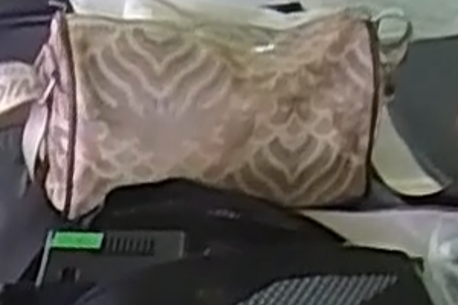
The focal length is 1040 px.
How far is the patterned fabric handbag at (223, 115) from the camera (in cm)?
70.7
